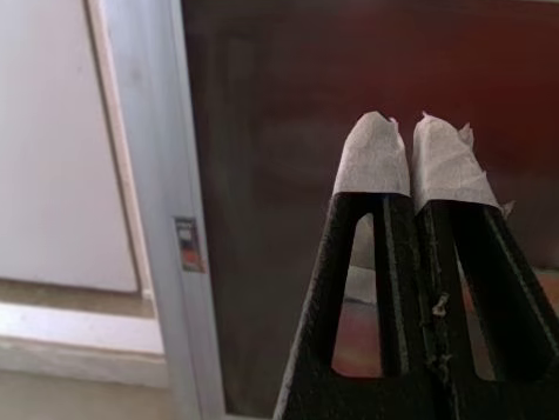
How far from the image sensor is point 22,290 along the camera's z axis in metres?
1.333

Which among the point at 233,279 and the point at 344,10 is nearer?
the point at 344,10

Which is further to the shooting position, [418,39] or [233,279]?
[233,279]

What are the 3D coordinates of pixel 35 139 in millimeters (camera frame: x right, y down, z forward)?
(-342, -102, 1100)

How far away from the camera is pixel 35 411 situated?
1380 mm

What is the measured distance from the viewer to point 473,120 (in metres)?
0.699

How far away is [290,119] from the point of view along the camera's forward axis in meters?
0.735

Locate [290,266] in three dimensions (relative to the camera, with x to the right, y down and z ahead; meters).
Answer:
(0.015, 0.063, 0.876)

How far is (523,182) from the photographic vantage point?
73.9 cm

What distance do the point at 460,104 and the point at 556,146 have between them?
4.10 inches

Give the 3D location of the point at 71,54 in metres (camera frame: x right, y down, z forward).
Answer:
(-0.266, -0.201, 0.990)

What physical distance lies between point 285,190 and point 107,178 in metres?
0.419

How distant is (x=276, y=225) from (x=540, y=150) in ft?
0.959

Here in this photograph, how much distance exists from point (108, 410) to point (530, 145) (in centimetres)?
95.7

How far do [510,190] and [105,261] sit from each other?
73.1 cm

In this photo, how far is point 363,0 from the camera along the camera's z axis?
63.3cm

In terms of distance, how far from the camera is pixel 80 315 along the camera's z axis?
131.6cm

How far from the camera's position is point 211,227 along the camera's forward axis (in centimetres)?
85.3

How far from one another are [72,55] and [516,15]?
59.6 cm

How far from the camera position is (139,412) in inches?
54.16
